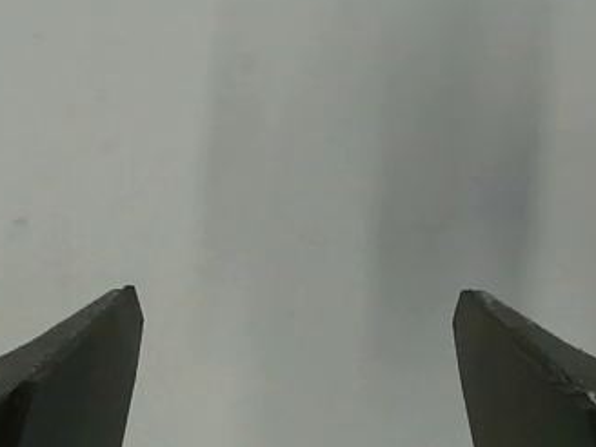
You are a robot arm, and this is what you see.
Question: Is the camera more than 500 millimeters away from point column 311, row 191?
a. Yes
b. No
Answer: b

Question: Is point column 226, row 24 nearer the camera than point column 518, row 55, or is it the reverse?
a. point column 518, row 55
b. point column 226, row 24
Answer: a

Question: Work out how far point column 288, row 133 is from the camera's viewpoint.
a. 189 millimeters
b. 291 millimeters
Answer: b

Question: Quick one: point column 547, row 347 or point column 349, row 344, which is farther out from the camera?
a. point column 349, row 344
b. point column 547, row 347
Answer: a

